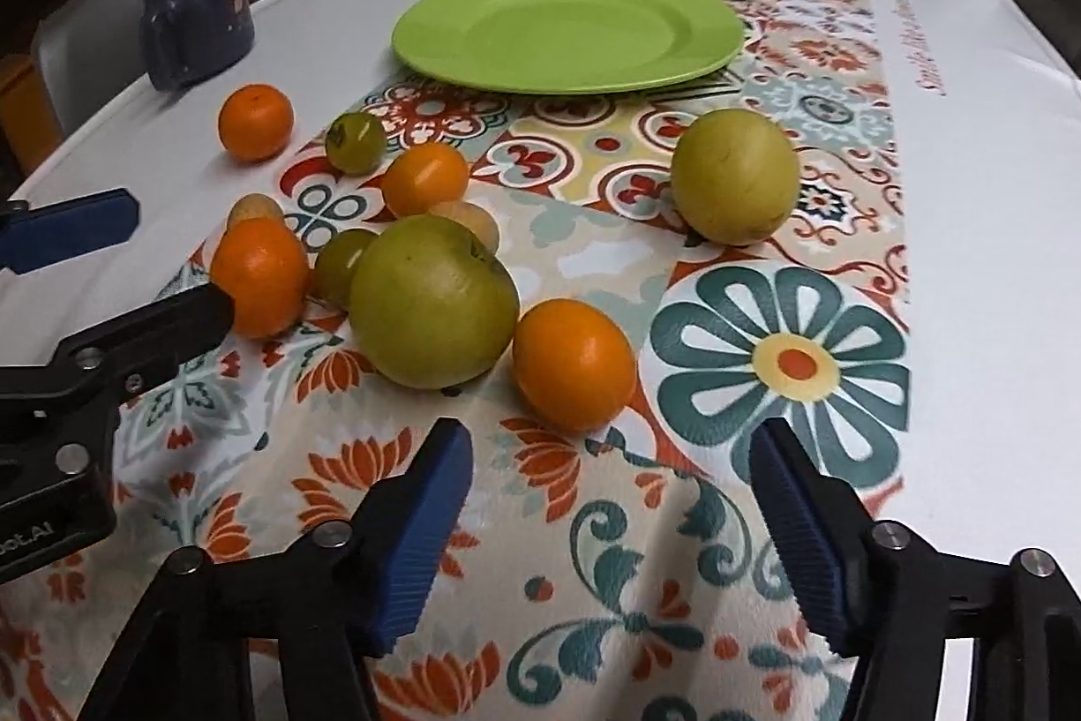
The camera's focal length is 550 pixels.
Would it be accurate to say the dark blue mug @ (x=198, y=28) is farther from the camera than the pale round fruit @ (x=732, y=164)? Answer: yes
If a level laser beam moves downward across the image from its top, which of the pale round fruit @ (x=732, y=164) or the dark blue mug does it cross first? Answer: the dark blue mug
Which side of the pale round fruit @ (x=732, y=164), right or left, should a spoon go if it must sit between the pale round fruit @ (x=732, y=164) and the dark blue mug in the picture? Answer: left
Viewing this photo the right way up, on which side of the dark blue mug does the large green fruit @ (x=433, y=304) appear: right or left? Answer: right
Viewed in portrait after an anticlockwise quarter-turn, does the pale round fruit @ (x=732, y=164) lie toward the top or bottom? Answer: top
